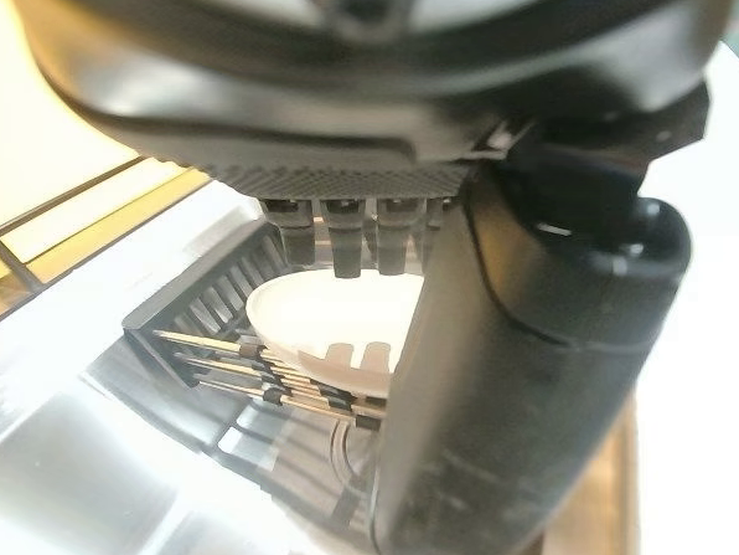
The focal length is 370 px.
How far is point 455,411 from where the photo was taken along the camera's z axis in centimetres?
6.5

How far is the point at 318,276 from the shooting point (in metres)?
0.32

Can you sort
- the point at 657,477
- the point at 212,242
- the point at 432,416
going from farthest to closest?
the point at 212,242 → the point at 657,477 → the point at 432,416

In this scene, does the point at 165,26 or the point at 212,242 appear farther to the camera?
the point at 212,242

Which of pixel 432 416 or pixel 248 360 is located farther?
pixel 248 360

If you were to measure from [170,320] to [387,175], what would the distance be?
37.3 cm

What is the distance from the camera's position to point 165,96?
5.3cm

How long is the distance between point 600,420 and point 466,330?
0.03 meters

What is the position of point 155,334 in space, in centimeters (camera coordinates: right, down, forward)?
(-20.2, 5.4, 36.0)

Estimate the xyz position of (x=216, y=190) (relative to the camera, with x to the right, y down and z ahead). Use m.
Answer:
(-0.208, -0.117, 0.526)

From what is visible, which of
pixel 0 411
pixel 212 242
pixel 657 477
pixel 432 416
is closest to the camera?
pixel 432 416

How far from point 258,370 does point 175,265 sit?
0.624ft

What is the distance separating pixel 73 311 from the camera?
0.35 metres

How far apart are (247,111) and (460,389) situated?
0.05m

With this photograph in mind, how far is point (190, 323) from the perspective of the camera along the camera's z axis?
1.301 ft

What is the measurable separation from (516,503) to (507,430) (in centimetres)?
1.8

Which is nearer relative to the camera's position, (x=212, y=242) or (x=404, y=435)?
(x=404, y=435)

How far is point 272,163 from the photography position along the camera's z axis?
69mm

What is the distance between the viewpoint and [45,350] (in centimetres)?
32.2

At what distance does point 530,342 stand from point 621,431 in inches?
3.96

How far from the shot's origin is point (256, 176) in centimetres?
7.5

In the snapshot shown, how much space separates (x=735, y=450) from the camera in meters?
0.11

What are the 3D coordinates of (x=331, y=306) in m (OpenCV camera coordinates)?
(-0.031, 0.023, 0.301)
